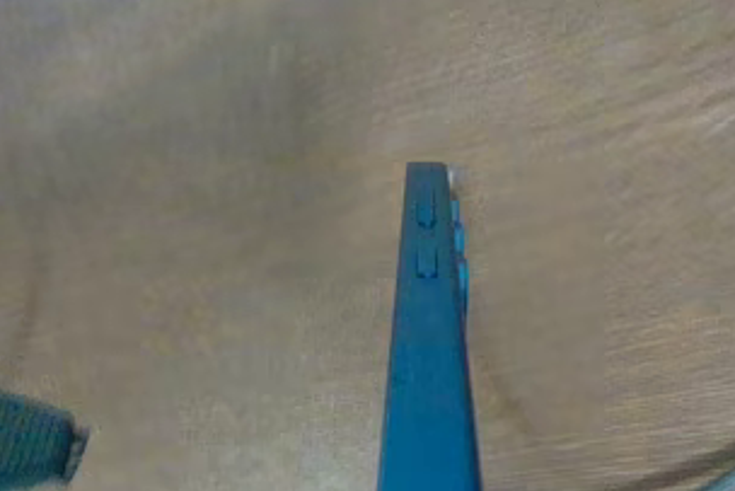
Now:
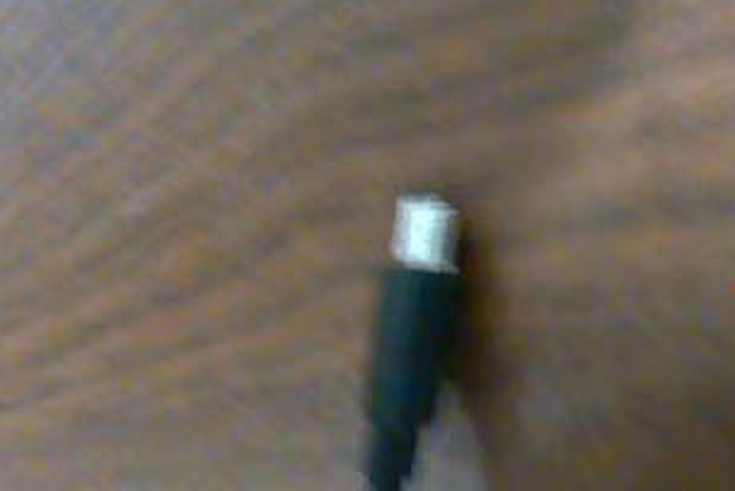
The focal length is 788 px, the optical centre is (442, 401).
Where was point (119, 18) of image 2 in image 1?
[324, 109]
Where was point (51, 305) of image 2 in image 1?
[261, 223]
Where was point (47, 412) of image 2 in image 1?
[246, 274]
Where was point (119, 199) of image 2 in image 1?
[311, 177]
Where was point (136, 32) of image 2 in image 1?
[331, 115]
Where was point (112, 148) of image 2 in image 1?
[311, 157]
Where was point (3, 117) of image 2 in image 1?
[249, 142]
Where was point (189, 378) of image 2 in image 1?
[335, 248]
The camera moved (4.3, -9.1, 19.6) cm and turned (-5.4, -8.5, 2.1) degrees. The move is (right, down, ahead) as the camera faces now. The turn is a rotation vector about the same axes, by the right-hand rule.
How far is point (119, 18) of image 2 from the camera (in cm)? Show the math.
Match in image 1: (324, 109)
Lens distortion: small
Without the rotation = (324, 109) rotated by (5.4, 8.5, -2.1) degrees = (427, 28)
Shift in x = 427 - 119 = 308 px
Pixels from centre = 427 - 442 = -15 px
Depth = (focal length * move right - pixels from centre * move ahead) / shift = (788 * 4.3 - (-15) * 19.6) / 308 = (3388.4 - (-294)) / 308 = 3682.4 / 308 = 12.0 cm
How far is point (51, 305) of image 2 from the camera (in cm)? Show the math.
Match in image 1: (261, 223)
Lens distortion: small
Without the rotation = (261, 223) rotated by (5.4, 8.5, -2.1) degrees = (370, 153)
Shift in x = 370 - 51 = 319 px
Pixels from centre = 370 - 442 = -72 px
Depth = (focal length * move right - pixels from centre * move ahead) / shift = (788 * 4.3 - (-72) * 19.6) / 319 = (3388.4 - (-1411.2)) / 319 = 4799.6 / 319 = 15.0 cm
